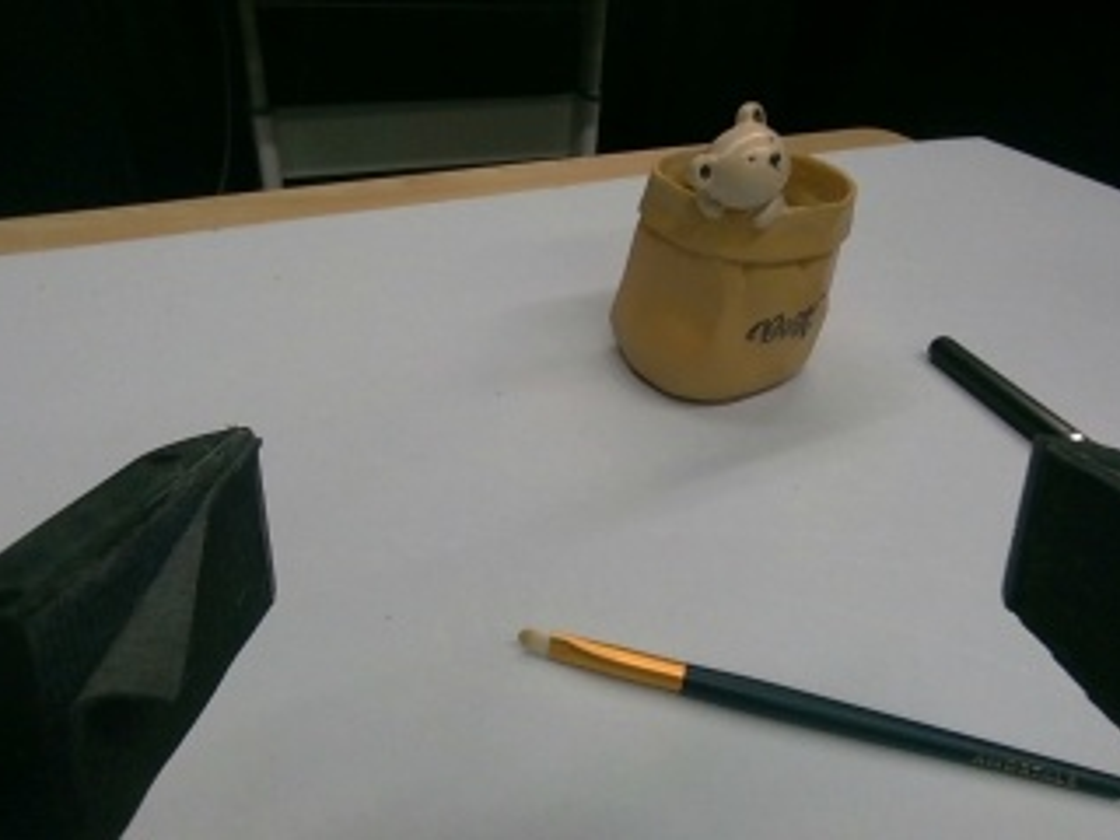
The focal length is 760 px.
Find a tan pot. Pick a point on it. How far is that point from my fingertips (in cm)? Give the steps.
Where the fingertips would meet: pixel (629, 471), depth ≈ 11.4 cm
Tan pot: pixel (726, 285), depth ≈ 26.5 cm
Ahead = object depth - fingertip depth = 26.5 - 11.4 = 15.1 cm
Right of the fingertips ≈ 4.7 cm
Down from the fingertips ≈ -5.5 cm
Straight-line distance = sqrt(ahead^2 + right^2 + down^2) = sqrt(15.1^2 + 4.7^2 + (-5.5)^2) = 16.7 cm
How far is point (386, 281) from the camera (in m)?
0.36
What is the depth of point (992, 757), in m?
0.18
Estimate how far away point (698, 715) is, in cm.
19.0
